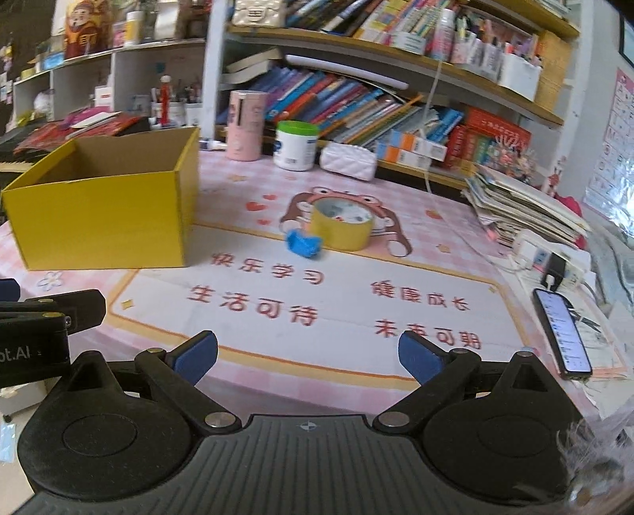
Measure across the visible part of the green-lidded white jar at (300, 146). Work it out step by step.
Real size ≈ 9.3 cm
Edge pixels: (274, 143), (316, 148)
Size in the image = √((316 − 274)² + (148 − 143)²) = 42 px
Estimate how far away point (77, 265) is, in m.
0.286
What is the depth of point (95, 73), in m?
0.858
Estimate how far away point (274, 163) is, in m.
0.652
